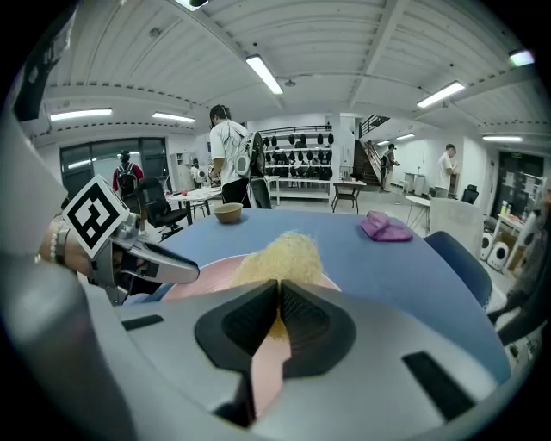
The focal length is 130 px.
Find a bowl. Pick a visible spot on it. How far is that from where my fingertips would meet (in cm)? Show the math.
Where the fingertips would meet: pixel (271, 277), depth ≈ 10.7 cm
Bowl: pixel (228, 214), depth ≈ 42.5 cm
Forward = object depth − fingertip depth = 42.5 − 10.7 = 31.8 cm
Right of the fingertips ≈ -16.8 cm
Down from the fingertips ≈ -6.1 cm
Total distance = √(forward² + right² + down²) = √(31.8² + (-16.8)² + (-6.1)²) = 36.5 cm
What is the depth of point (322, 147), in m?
2.868
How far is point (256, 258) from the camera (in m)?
0.130
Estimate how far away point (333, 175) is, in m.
3.046
